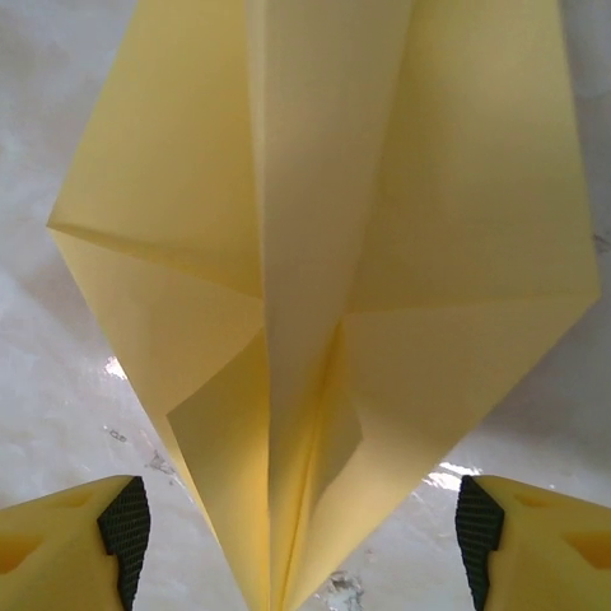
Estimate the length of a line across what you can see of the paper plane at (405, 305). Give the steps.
Real span: about 10.0 cm
Endpoints: (91, 305), (588, 305)
Apparent span = 588 - 91 = 497 px
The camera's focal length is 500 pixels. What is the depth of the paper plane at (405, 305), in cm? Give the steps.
Distance from the camera = focal length * real span / apparent span = 500 * 10.0 / 497 = 10.1 cm
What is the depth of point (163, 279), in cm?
9.8
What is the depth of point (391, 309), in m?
0.11
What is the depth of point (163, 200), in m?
0.10
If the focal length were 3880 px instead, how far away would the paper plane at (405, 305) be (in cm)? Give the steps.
Distance from the camera = focal length * real span / apparent span = 3880 * 10.0 / 497 = 78.1 cm
